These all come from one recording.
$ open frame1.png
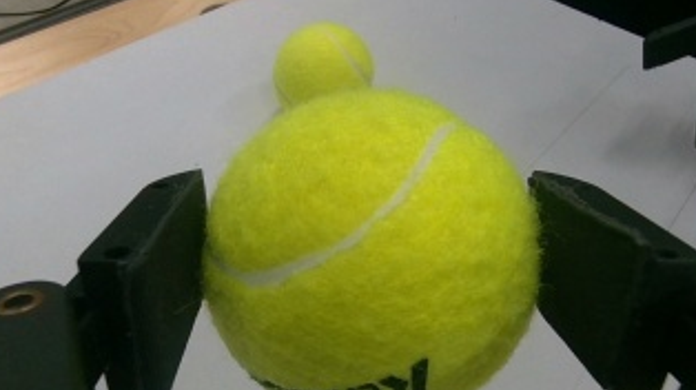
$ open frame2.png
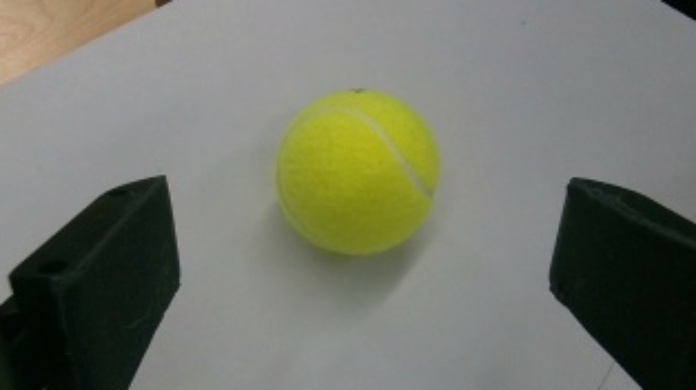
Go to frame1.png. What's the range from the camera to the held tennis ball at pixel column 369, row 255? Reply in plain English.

About 0.081 meters.

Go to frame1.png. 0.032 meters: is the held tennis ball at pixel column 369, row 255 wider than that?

Yes.

